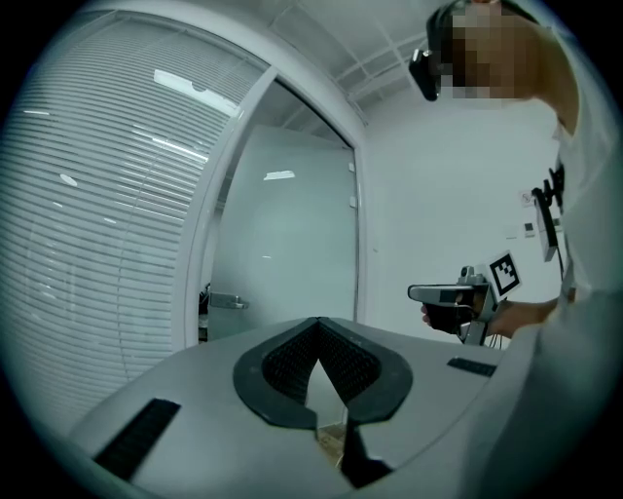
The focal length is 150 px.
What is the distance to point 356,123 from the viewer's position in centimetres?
126.2

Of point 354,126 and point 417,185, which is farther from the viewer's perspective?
point 354,126

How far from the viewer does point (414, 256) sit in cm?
90.1

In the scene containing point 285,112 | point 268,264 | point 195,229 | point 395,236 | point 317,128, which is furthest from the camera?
point 395,236

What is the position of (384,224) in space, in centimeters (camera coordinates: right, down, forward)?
(57.8, -19.2, 108.9)

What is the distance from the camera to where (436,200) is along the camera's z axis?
0.841 metres

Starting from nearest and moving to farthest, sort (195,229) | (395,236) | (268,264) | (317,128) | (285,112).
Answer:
(195,229), (268,264), (285,112), (317,128), (395,236)

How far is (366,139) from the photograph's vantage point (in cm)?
135.9

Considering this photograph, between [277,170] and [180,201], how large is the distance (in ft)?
1.352

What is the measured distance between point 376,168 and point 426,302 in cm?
140.2

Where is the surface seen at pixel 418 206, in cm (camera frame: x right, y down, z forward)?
(78.7, -31.8, 93.2)

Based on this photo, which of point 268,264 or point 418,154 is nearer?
point 268,264

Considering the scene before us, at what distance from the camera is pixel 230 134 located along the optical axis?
0.386 m

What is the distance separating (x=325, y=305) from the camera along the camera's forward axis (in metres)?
0.712

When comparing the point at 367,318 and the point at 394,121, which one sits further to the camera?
the point at 394,121

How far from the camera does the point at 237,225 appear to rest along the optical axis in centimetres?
45.3

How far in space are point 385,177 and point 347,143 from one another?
45.5 centimetres

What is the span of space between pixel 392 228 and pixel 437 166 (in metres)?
0.635

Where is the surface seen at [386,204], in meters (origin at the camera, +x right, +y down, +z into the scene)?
(0.615, -0.368, 1.106)

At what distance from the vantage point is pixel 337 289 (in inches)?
30.94

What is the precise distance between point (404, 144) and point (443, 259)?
107.7 cm

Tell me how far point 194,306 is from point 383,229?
1.207 meters

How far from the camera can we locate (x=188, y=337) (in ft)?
0.891
